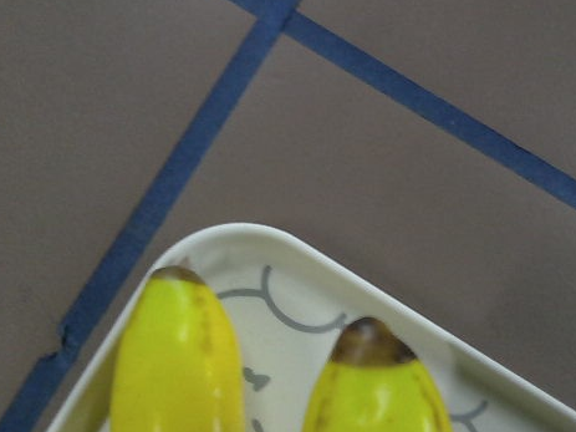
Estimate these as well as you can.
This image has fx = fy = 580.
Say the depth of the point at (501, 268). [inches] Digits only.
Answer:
7.6
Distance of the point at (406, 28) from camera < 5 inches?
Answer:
no
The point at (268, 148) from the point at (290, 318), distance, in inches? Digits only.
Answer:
2.3
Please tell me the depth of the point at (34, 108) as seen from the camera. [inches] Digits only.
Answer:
7.8
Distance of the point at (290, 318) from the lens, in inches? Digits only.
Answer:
7.3
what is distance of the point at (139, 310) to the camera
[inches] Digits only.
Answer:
6.2
